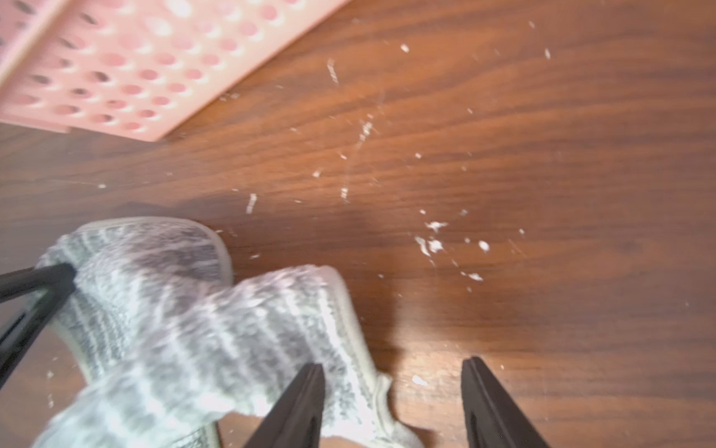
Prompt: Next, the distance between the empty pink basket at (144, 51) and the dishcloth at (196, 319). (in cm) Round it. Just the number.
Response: 13

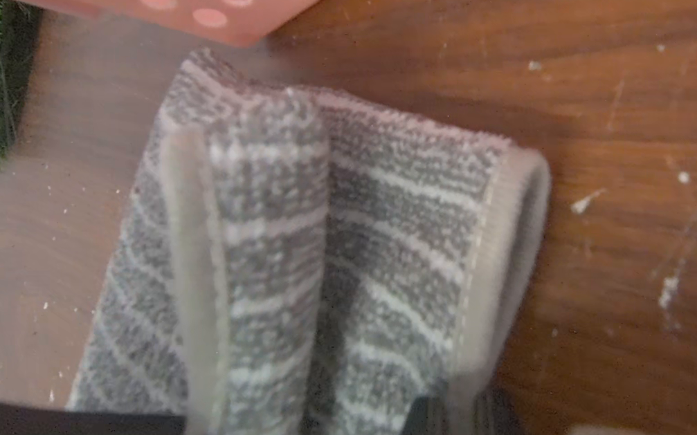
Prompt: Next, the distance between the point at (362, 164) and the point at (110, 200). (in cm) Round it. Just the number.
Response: 21

